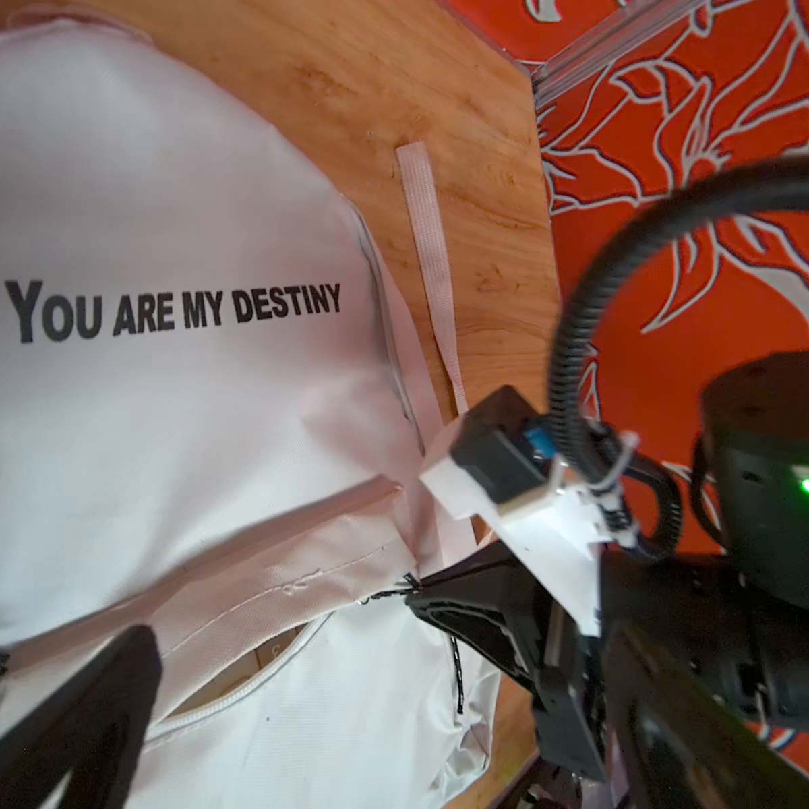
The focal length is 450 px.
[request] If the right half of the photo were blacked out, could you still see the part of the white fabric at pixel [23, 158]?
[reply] Yes.
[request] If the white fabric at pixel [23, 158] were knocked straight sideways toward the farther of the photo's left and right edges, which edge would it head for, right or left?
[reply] Right.
